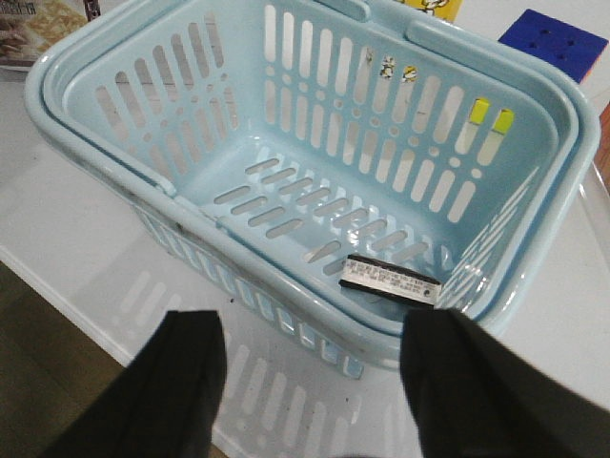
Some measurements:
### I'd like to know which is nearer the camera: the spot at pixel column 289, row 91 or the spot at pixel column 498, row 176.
The spot at pixel column 498, row 176.

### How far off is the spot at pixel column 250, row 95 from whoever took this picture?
Approximately 467 mm.

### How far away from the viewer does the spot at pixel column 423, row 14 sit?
Approximately 331 mm.

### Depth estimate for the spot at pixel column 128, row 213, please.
Approximately 461 mm.

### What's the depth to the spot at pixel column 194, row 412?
Approximately 82 mm.

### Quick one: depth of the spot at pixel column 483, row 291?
Approximately 217 mm.

